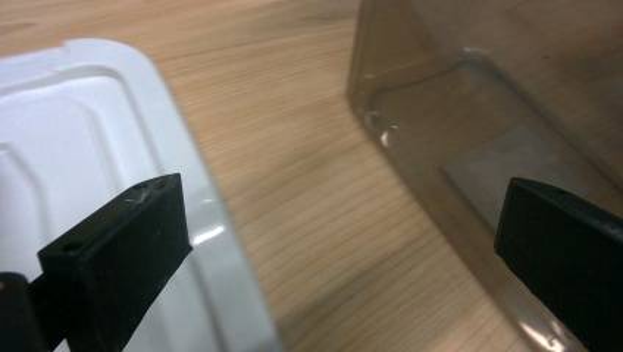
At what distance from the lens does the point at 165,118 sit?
16.5cm

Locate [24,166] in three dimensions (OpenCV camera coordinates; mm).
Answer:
(-130, -4, 143)

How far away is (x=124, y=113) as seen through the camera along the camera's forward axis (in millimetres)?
164

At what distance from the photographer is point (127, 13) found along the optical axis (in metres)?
0.202

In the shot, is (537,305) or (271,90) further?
(271,90)

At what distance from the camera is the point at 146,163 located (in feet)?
0.496

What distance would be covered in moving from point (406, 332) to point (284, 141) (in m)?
0.105

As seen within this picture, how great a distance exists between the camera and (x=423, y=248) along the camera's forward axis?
0.147m

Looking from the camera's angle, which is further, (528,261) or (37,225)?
(37,225)

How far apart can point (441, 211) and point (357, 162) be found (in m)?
0.048

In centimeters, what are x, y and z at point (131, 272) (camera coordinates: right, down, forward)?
(-3.9, 2.1, 6.8)

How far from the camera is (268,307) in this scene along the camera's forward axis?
126 mm

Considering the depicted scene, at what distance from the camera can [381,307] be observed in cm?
13.2

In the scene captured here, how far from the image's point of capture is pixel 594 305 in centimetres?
6.5

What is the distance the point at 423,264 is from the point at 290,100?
0.365ft

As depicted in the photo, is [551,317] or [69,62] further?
[69,62]

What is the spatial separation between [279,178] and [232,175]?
0.074 ft
